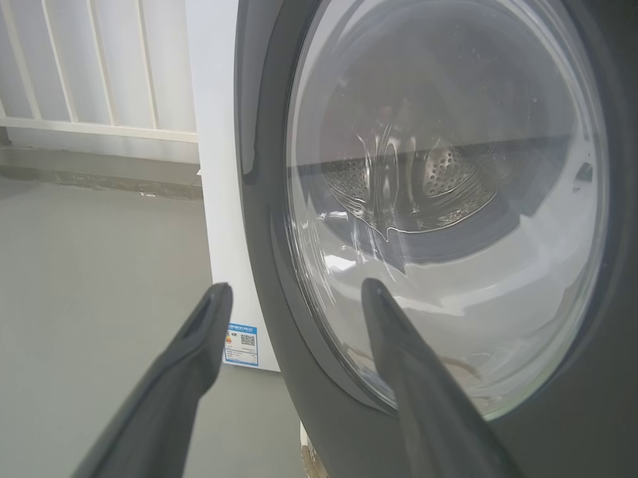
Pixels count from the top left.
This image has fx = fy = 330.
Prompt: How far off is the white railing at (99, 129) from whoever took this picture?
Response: Around 110.9 cm.

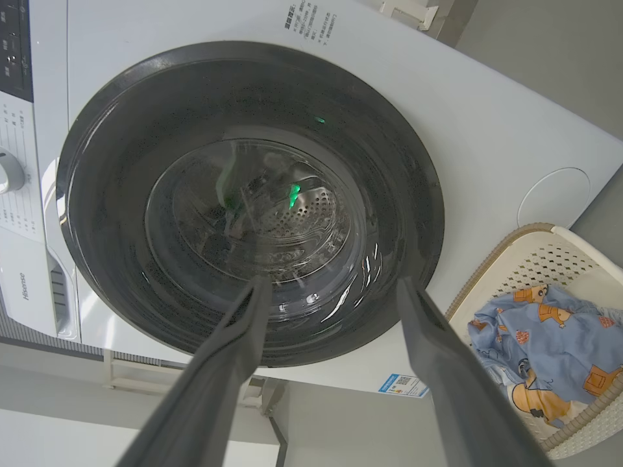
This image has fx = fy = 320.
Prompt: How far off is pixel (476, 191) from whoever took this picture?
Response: Around 40.4 cm.

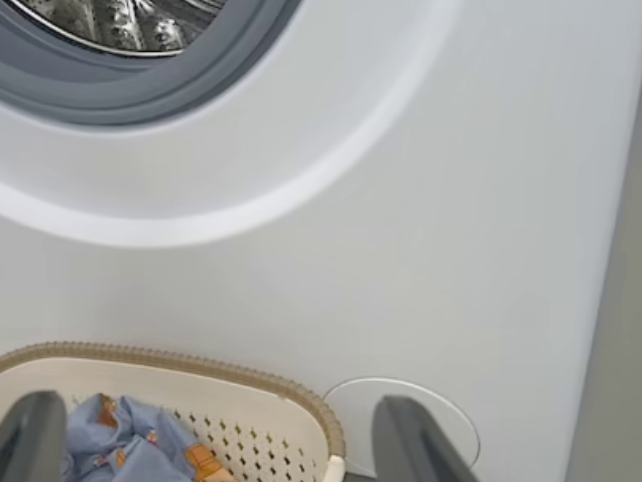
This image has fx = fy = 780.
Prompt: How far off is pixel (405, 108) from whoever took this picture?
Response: Around 37.4 cm.

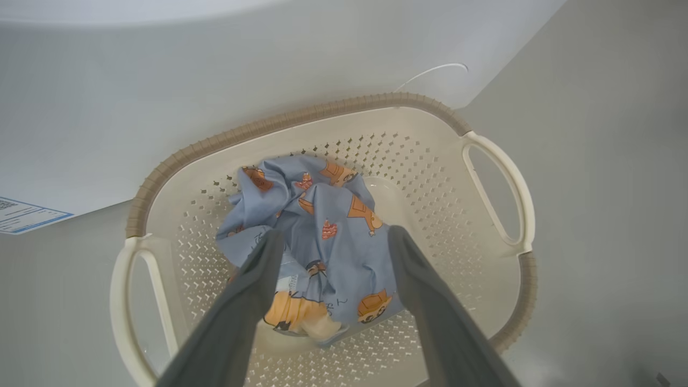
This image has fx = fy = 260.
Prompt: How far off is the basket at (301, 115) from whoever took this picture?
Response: Around 22.1 cm.

